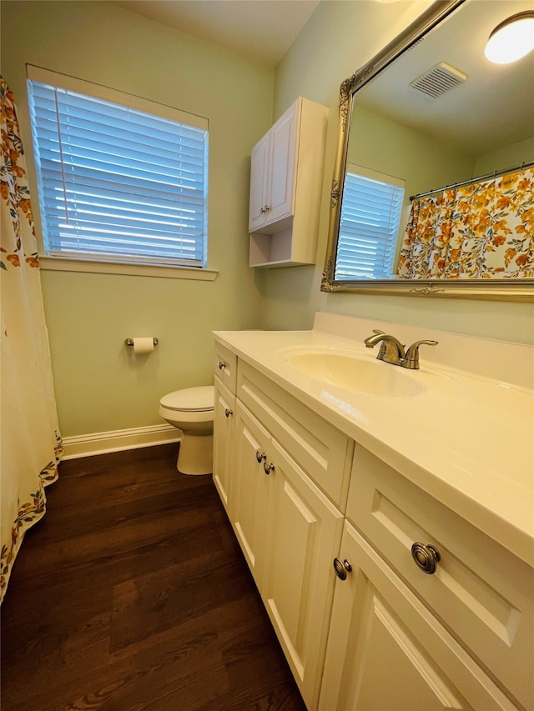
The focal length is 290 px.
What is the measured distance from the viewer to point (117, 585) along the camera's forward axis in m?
1.06

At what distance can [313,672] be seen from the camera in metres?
0.66

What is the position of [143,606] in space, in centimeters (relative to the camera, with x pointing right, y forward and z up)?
(-43, 100, -88)

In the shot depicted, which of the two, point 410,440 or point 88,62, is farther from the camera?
point 88,62

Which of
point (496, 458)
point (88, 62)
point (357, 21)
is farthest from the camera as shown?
point (88, 62)

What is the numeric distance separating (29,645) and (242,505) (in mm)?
736

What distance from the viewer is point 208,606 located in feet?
3.30

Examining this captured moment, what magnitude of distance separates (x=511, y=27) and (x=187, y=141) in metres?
1.57

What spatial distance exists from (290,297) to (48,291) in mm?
1357

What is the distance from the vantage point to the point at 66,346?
1667mm

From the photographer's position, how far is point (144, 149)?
166 cm

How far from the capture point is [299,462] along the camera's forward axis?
0.68 meters

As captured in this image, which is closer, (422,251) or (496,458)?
(496,458)

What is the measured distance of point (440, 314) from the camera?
915mm

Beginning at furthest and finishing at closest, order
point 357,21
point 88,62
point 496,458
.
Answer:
point 88,62 → point 357,21 → point 496,458

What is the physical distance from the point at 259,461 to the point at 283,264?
1.13m

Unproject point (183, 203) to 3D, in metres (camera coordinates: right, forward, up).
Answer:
(-0.52, 1.81, 0.96)

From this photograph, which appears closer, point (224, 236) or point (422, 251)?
point (422, 251)

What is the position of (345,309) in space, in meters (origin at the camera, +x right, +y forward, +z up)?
(0.36, 1.32, 0.21)

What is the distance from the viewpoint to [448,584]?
369mm

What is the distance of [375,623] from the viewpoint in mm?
481

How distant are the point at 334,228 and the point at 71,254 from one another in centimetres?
145

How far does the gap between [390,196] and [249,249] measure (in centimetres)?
108
